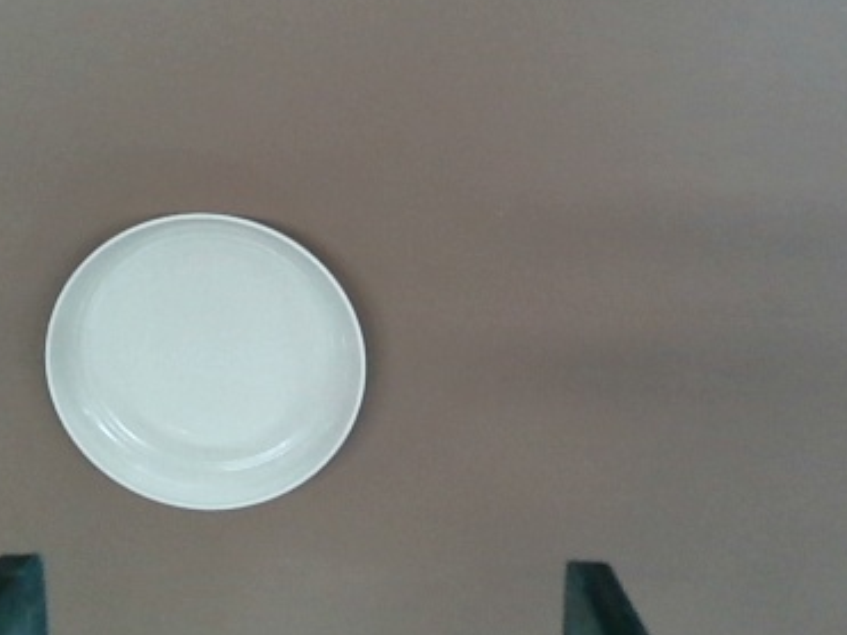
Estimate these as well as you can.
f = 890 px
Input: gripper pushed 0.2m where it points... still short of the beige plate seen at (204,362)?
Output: Yes.
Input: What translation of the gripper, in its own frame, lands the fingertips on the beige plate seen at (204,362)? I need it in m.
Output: Go 0.093m left, 0.054m down and 0.405m forward.
